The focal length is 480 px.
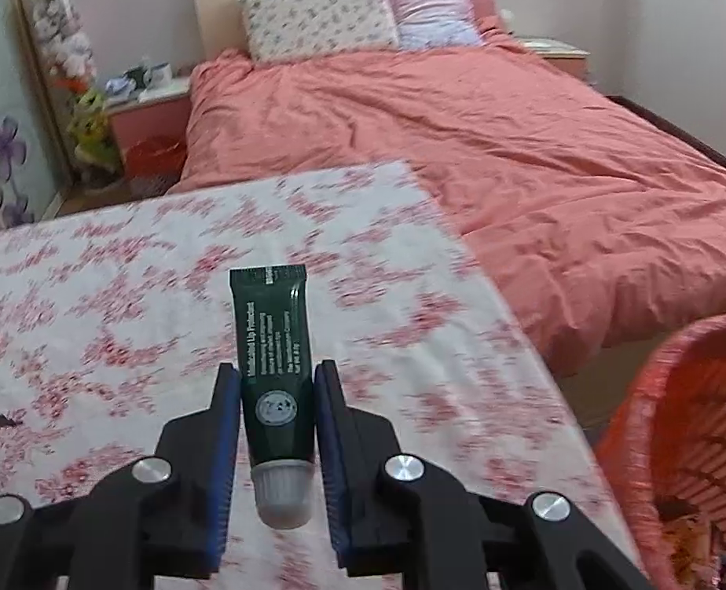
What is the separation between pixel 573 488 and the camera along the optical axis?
208 mm

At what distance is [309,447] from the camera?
0.116m

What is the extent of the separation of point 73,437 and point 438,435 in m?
0.200

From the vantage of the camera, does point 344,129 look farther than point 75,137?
No

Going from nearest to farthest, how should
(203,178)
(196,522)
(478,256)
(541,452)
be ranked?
(196,522)
(541,452)
(478,256)
(203,178)

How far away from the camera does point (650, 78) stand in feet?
7.939

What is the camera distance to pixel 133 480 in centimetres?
7.4

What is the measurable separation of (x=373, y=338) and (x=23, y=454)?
0.222m

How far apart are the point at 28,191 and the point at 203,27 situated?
1.112 metres

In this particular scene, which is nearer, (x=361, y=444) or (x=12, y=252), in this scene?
(x=361, y=444)

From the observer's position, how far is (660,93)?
2.384 m

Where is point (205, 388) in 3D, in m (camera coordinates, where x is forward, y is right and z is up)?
(0.264, -0.089, -0.055)

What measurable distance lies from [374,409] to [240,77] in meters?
1.837

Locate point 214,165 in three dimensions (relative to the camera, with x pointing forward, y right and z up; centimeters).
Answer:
(114.3, -36.7, 32.6)

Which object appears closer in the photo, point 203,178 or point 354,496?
point 354,496

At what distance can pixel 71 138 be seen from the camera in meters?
1.980

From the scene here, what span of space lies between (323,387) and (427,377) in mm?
160

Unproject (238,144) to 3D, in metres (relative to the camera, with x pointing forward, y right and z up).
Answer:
(1.214, -0.325, 0.401)

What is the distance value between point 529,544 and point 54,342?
1.075 ft

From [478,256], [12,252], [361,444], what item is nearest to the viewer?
[361,444]

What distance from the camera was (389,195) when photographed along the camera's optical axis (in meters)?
0.429

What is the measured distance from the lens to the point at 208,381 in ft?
0.876

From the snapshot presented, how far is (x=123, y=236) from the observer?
39.9 cm
